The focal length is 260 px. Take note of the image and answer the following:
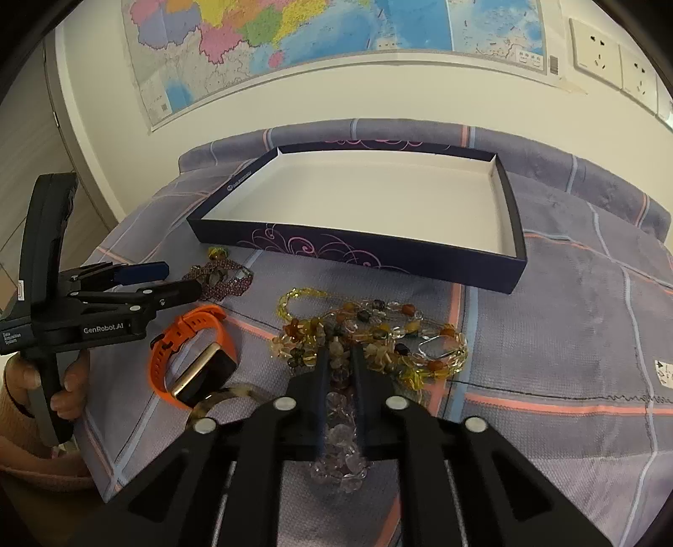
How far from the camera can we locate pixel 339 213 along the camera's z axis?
0.231 metres

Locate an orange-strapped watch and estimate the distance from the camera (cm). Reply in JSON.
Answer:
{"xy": [198, 358], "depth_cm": 12.6}

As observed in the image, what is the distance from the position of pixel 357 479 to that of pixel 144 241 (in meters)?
0.375

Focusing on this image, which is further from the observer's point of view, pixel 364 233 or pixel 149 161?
pixel 149 161

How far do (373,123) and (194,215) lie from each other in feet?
0.915

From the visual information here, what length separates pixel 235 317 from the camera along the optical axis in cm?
17.1

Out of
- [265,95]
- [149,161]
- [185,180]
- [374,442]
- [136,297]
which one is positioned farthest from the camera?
[149,161]

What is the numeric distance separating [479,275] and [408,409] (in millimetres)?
109

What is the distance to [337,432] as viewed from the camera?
0.095 metres

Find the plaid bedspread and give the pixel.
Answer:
(568, 337)

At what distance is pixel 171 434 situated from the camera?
0.117 m

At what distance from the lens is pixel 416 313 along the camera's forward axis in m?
0.148

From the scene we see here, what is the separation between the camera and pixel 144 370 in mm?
150

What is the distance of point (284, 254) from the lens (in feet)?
0.677

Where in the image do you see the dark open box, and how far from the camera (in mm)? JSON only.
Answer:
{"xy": [337, 248], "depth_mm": 178}

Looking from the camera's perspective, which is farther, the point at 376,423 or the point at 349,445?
the point at 349,445

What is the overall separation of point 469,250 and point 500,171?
153 mm

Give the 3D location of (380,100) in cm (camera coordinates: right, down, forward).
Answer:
(6.3, -28.1, 30.2)

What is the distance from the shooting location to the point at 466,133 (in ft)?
0.882

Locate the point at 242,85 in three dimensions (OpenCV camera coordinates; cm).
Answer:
(-17.9, -38.5, 34.4)
